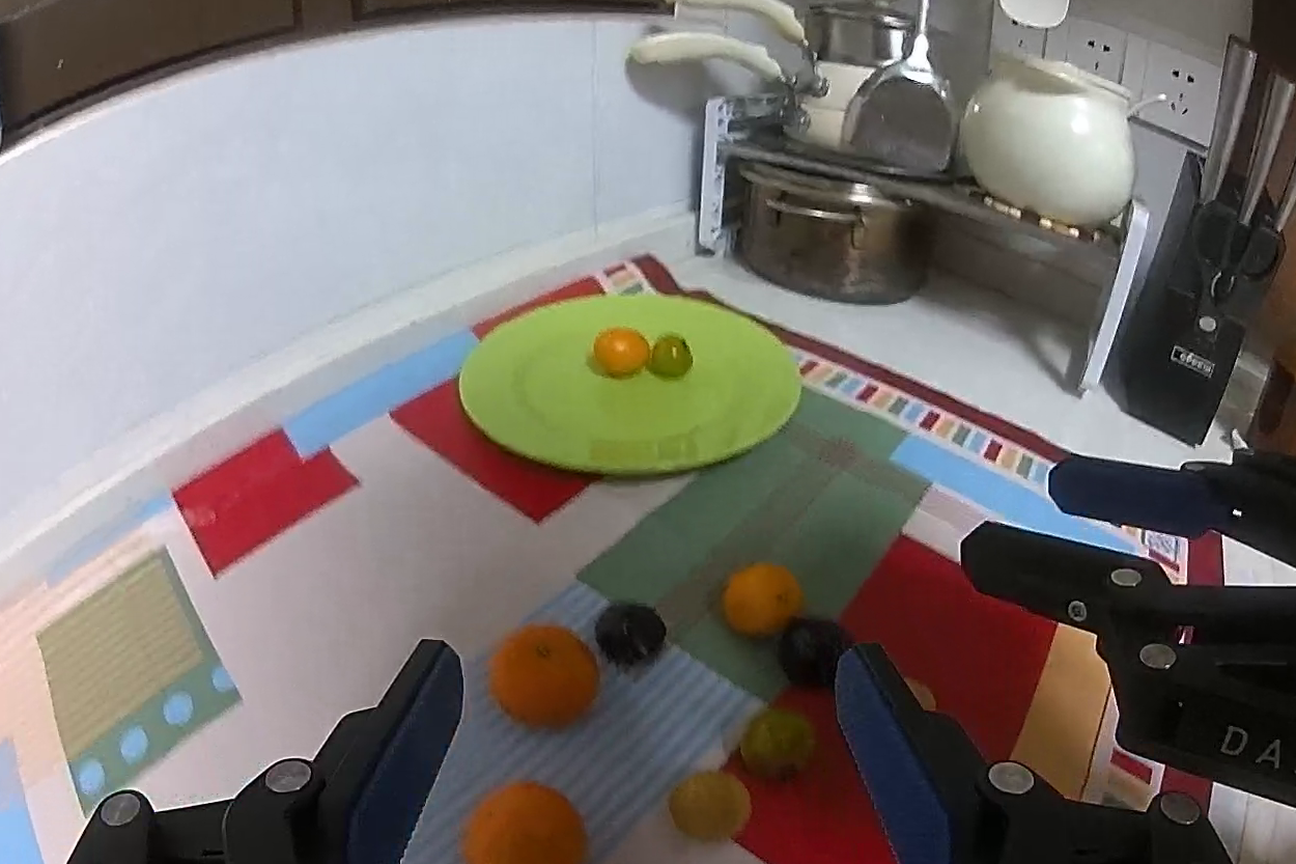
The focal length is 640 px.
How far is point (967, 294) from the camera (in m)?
0.595
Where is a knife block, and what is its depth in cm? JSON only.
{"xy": [1186, 341], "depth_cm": 36.6}
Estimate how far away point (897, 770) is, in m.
0.082
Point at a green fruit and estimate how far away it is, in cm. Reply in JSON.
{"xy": [670, 355], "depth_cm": 41.2}
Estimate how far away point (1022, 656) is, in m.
0.256
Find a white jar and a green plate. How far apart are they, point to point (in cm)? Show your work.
White jar: at (1048, 139), depth ≈ 34.8 cm
Green plate: at (554, 424), depth ≈ 37.7 cm
Offset across the image ≈ 41.1 cm
Depth offset = 37.7 - 34.8 = 2.9 cm
Straight-line distance = √(offset across the image² + depth offset²) = √(41.1² + 2.9²) = 41.2 cm
